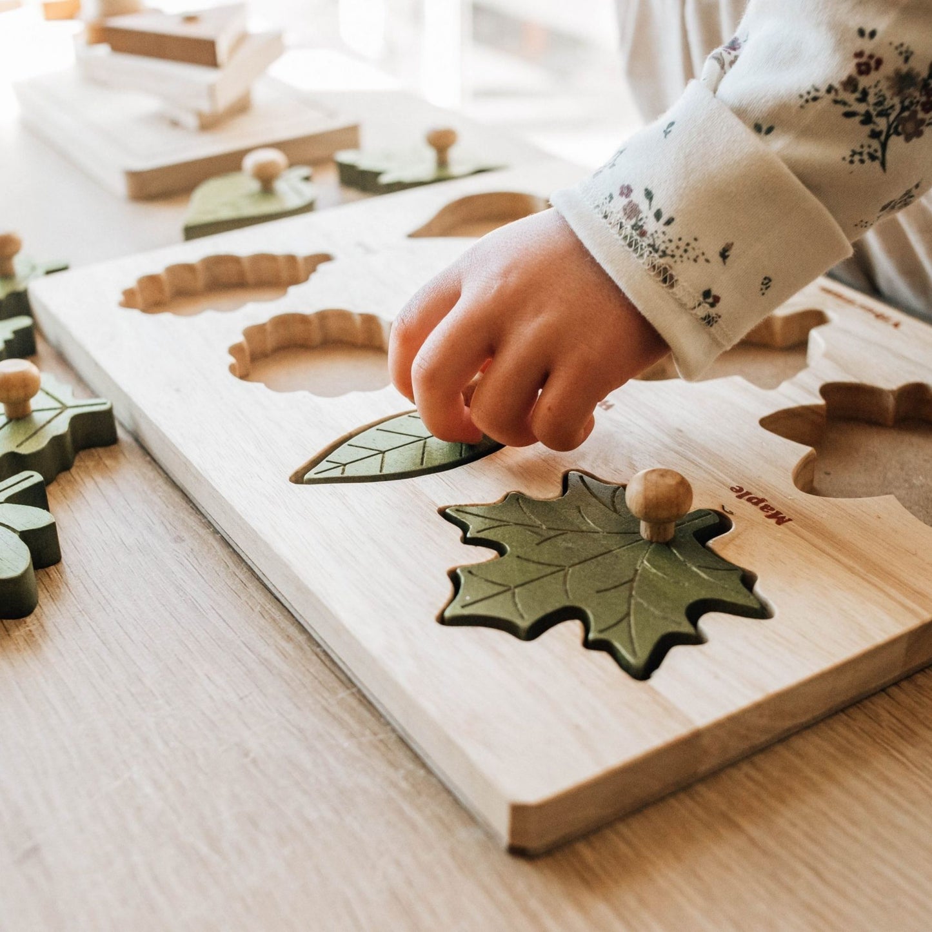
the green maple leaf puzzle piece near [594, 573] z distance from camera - 17 in.
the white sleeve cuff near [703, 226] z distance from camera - 18 in.
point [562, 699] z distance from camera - 16 in.
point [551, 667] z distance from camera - 16 in.
